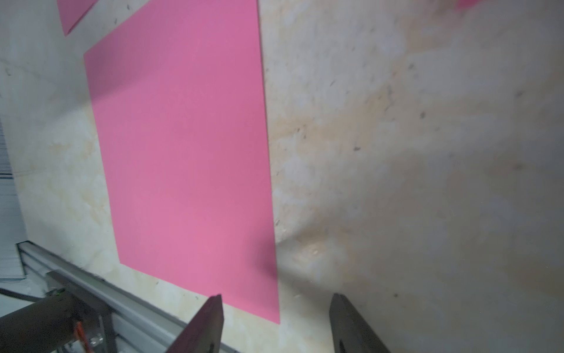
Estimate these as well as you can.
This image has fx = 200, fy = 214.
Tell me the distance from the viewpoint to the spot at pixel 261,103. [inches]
3.8 in
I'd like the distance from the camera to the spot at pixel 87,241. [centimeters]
22.9 cm
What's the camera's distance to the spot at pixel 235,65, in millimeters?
101 mm
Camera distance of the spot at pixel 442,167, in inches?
2.7 in
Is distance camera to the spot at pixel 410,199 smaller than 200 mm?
yes
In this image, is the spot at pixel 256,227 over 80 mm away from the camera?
yes
